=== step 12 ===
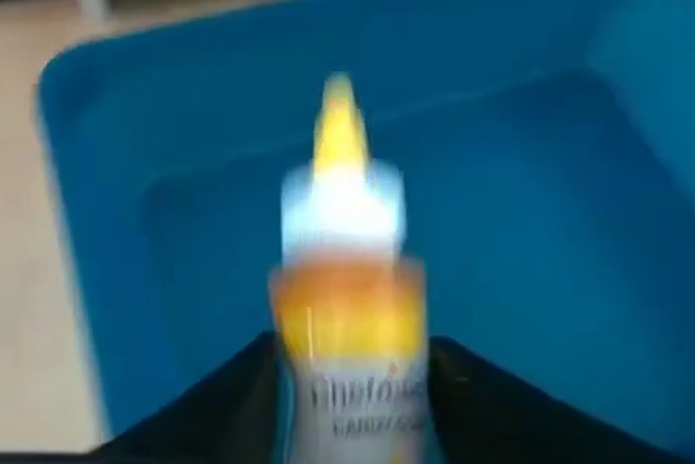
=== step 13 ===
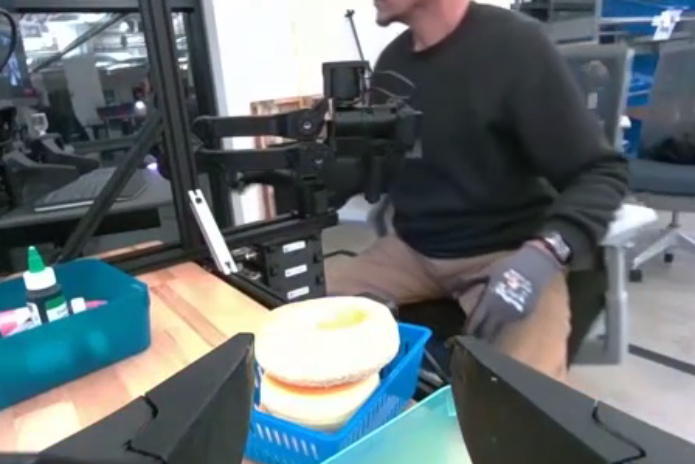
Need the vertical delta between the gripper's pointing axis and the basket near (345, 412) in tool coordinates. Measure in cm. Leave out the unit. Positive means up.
-14.1
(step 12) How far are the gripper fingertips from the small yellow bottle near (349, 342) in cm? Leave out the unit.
1.9
